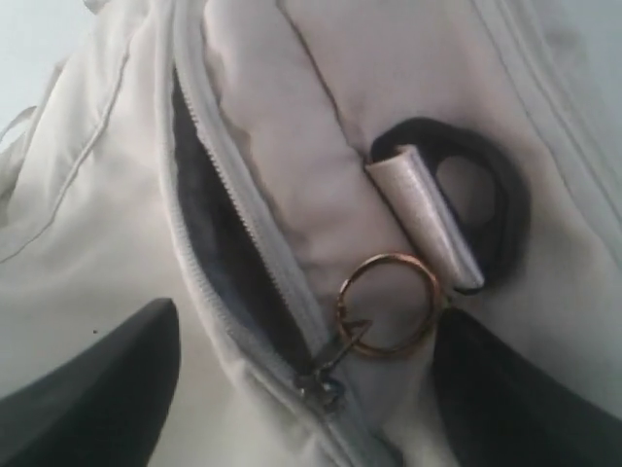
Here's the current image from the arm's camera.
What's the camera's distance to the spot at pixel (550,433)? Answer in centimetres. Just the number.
7.0
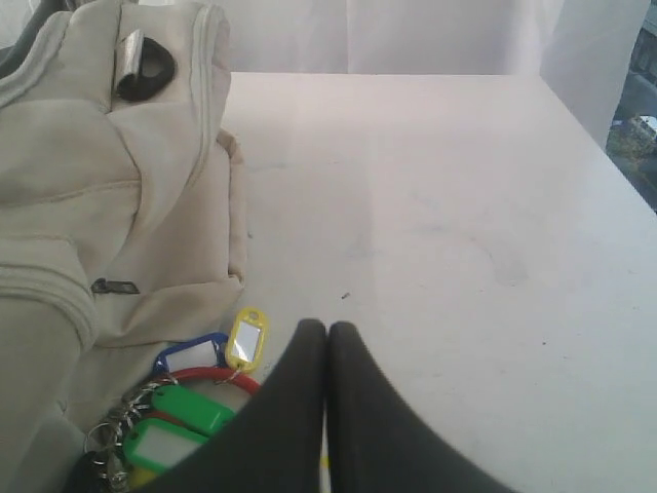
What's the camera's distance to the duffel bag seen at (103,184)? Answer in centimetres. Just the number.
20.2
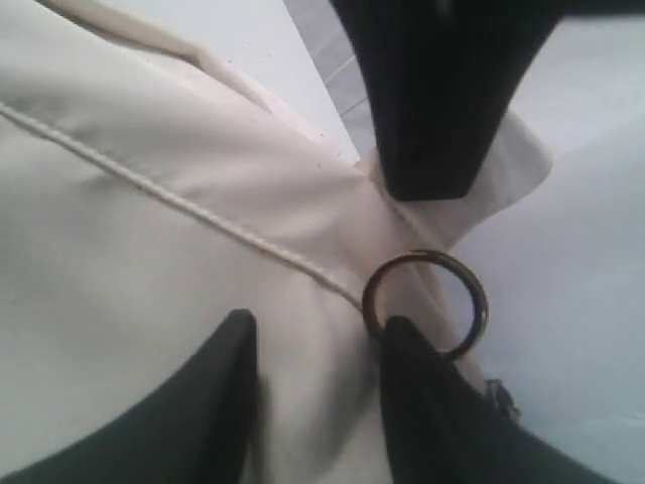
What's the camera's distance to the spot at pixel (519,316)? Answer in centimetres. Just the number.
50.3
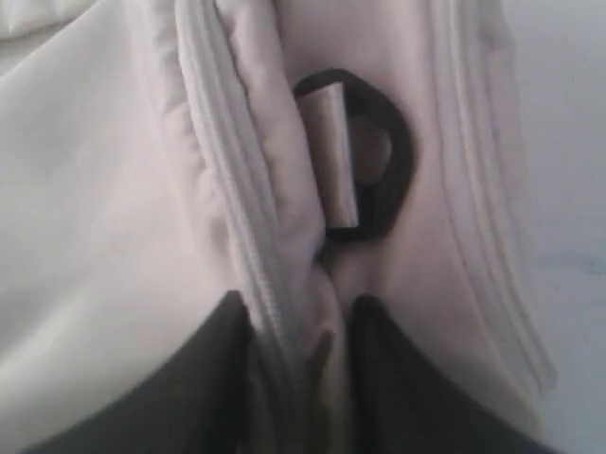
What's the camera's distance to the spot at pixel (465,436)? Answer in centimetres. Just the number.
6.4
